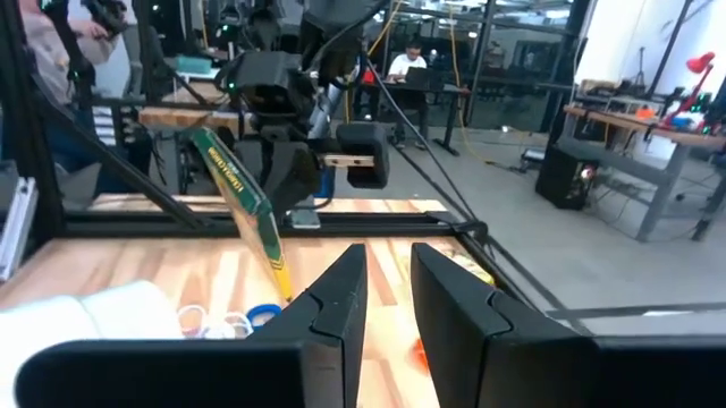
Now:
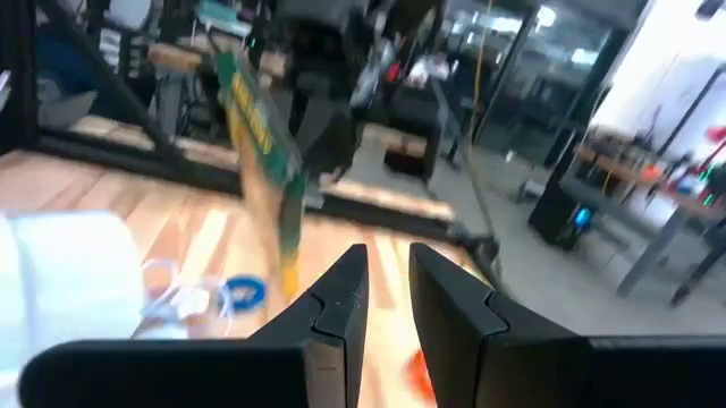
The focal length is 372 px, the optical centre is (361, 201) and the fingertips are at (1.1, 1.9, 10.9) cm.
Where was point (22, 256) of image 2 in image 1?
[97, 326]
